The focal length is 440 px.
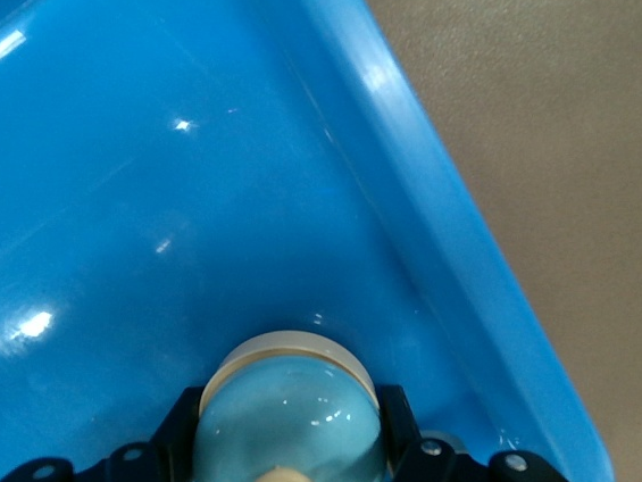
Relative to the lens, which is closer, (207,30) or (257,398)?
(257,398)

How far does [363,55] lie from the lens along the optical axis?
11.3 cm

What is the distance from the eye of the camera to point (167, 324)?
0.16 m

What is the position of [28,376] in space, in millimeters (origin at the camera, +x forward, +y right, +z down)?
(168, -113, 52)

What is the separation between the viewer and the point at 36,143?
0.15 m

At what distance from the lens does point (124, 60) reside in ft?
0.48

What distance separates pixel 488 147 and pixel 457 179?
0.04 meters

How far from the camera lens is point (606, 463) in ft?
0.41

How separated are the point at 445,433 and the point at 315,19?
141mm

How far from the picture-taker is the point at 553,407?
12.3 cm

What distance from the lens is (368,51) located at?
11.3cm

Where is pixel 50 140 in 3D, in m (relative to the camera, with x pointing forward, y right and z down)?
(0.151, -0.093, -0.035)

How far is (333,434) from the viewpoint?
0.388 ft

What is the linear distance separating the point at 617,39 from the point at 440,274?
3.67 inches

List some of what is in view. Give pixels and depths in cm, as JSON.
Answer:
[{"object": "tray floor", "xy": [161, 197], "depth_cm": 15.2}, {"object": "blue bell", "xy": [285, 406], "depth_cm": 11.9}]

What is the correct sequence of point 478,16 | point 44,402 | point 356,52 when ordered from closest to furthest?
point 356,52 → point 478,16 → point 44,402

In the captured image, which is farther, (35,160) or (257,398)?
(35,160)

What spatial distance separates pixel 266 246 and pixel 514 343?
83 millimetres
